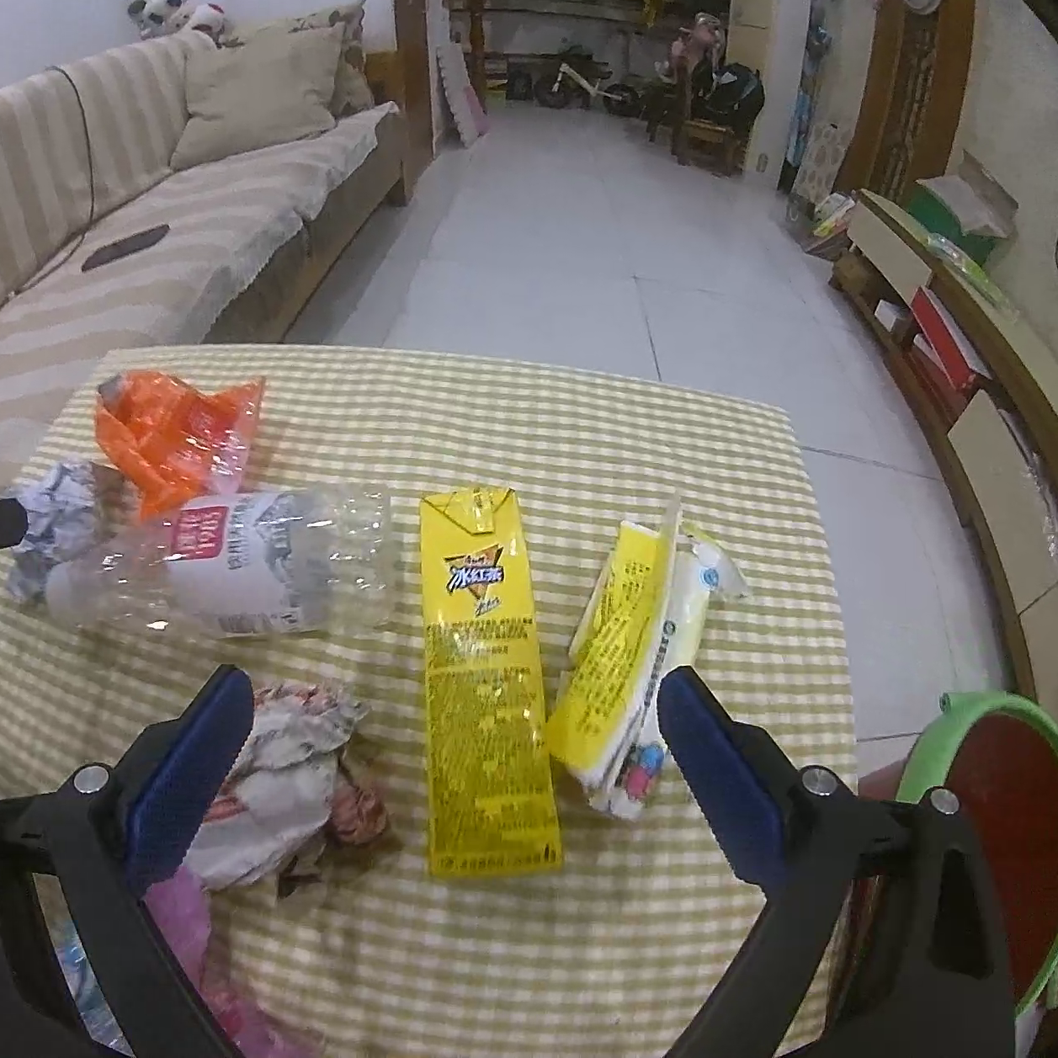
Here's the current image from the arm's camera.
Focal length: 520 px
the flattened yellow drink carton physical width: 4 cm
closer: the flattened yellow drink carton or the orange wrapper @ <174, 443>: the flattened yellow drink carton
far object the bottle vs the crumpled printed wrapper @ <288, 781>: the bottle
